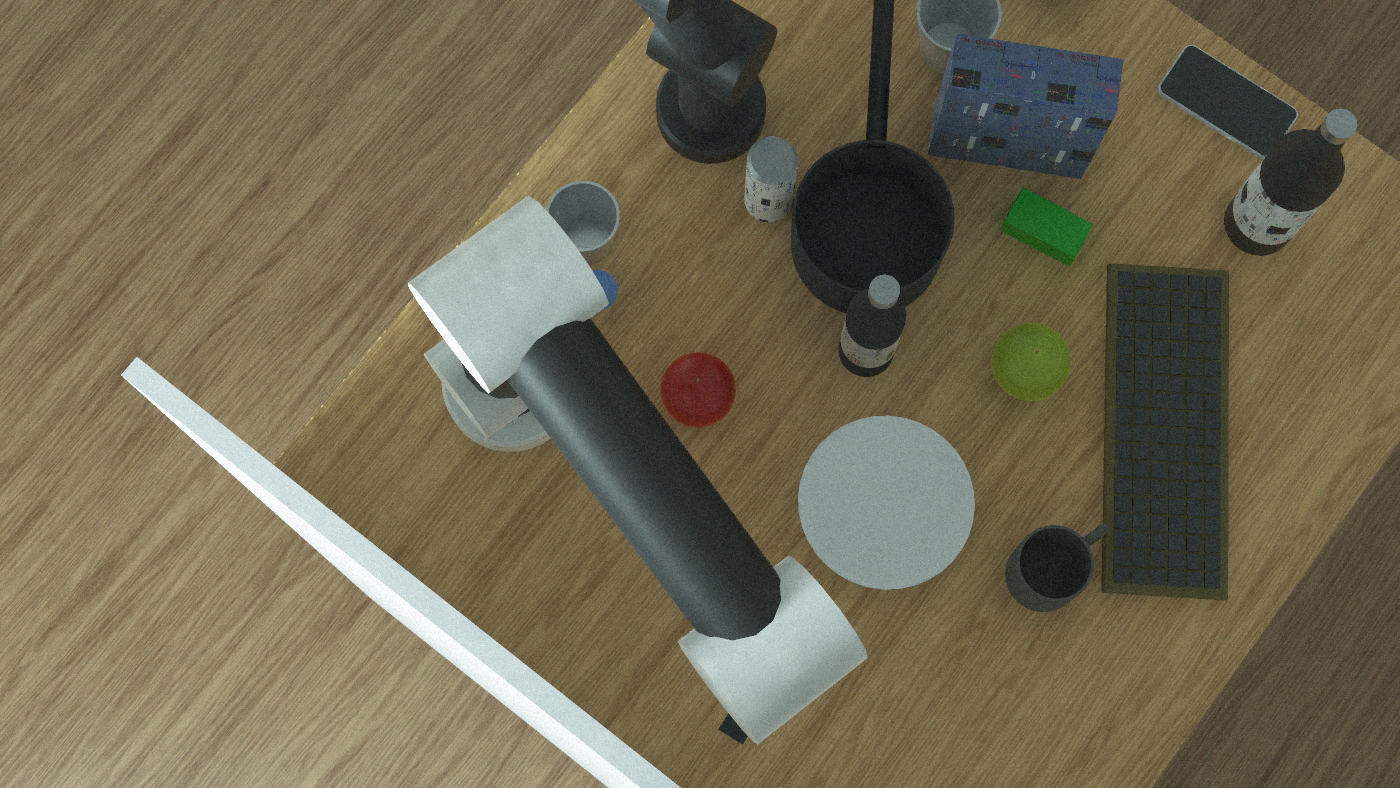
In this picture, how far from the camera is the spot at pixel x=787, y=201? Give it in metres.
Close to 2.22 m.

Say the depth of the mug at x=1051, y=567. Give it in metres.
Approximately 2.17 m.

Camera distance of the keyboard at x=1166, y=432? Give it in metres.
It's roughly 2.19 m from the lens.

